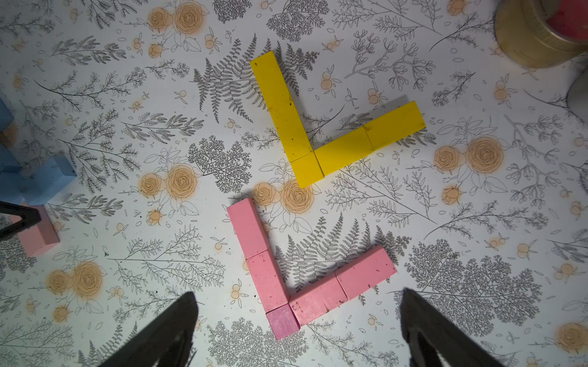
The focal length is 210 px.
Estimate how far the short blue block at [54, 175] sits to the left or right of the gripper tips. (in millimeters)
That's 310 mm to the left.
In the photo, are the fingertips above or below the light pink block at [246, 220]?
The fingertips appear below the light pink block at [246, 220] in the photo.
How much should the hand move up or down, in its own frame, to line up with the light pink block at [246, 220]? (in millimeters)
The up/down move of the end effector in its own frame that lines it up with the light pink block at [246, 220] is 54 mm down.
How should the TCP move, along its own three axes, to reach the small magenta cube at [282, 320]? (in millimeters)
Go 17 mm to the left, 145 mm down and 83 mm forward.
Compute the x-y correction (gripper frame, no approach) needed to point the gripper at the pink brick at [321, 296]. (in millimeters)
Aligning the claw with the pink brick at [321, 296] in the tool frame takes 26 mm to the right and 120 mm down.
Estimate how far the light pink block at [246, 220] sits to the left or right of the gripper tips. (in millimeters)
That's 61 mm to the left.
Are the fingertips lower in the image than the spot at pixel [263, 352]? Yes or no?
No.
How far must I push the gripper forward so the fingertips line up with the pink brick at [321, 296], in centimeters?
Roughly 9.3 cm.
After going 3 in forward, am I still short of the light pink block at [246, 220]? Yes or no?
Yes.
